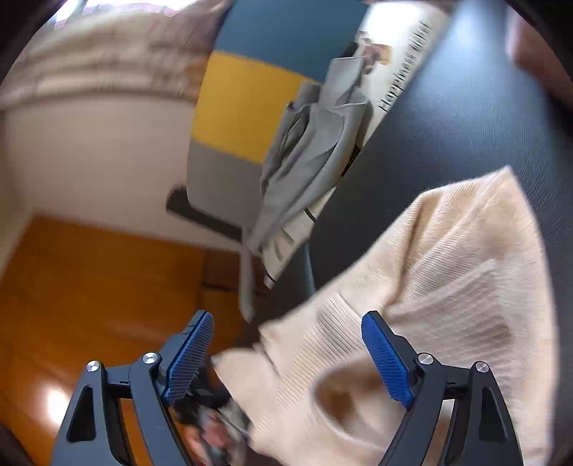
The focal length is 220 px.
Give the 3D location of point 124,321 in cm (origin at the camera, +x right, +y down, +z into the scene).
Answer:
(-99.3, 42.7, 103.8)

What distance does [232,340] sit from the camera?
1.216 meters

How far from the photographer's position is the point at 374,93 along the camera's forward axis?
36.8cm

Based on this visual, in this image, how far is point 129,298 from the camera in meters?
1.130

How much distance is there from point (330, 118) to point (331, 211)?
0.338 m

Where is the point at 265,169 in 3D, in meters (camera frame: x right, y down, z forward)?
(-0.076, -0.307, 0.777)

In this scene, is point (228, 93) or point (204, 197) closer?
point (228, 93)

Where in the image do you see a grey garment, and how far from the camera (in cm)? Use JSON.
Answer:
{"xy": [315, 158], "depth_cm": 54.0}

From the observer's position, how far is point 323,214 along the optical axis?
0.334 m

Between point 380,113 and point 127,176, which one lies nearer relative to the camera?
point 380,113

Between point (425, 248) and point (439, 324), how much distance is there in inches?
2.08

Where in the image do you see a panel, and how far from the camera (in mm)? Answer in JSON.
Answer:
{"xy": [247, 104], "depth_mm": 642}

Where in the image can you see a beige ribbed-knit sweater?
[458, 258]

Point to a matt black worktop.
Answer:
(466, 118)

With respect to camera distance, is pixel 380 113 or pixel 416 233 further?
pixel 380 113

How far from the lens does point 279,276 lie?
471 millimetres

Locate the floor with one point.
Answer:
(93, 287)

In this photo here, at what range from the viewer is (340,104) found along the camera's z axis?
43.3 cm

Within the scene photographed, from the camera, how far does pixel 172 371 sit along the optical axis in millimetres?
64

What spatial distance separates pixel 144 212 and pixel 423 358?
1607 millimetres

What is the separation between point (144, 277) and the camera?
125.3 centimetres

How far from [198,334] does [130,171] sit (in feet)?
4.529
